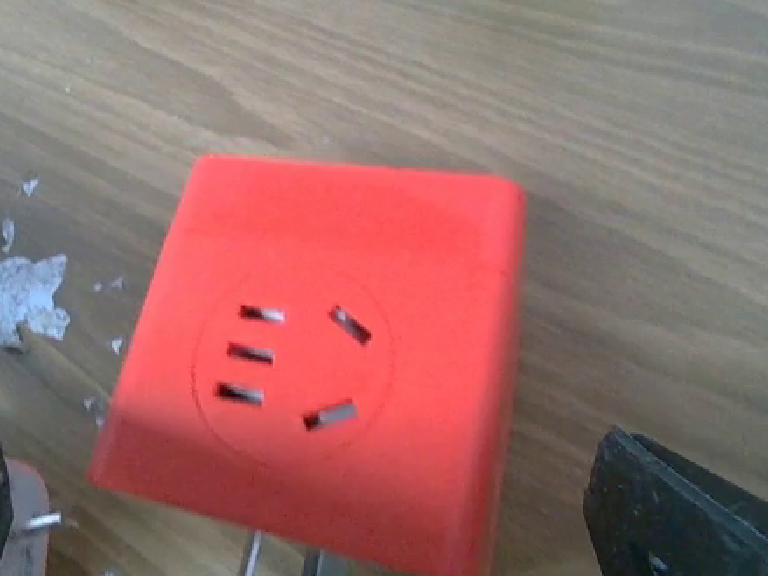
what correction lines the end effector up with the red cube socket adapter at (315, 387)? horizontal and vertical
(Unit: cm) A rough figure will do.
right by 0 centimeters, then up by 1 centimeter
What's the distance to the red cube socket adapter at (315, 387) from the camera position in cm? A rough figure will do.
10 centimeters
